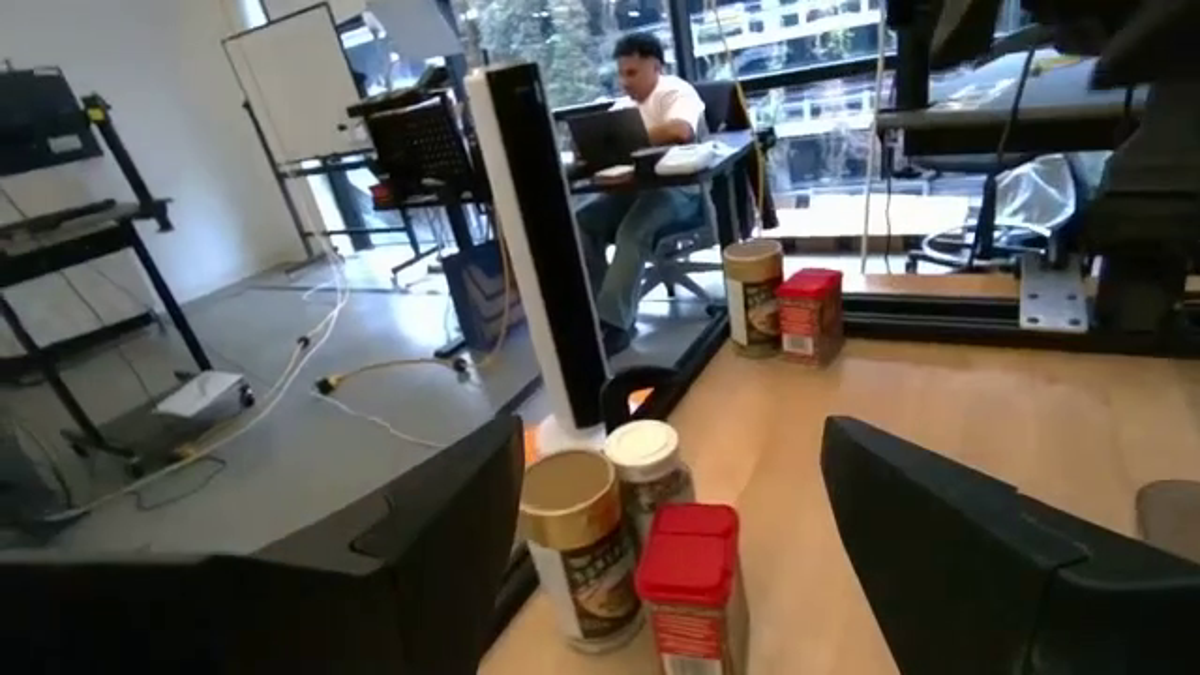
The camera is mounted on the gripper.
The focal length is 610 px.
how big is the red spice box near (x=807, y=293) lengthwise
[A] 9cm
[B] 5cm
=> A
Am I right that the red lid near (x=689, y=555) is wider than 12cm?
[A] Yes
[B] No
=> B
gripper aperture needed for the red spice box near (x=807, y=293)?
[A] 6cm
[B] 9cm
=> A
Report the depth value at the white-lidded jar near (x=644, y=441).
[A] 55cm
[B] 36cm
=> B
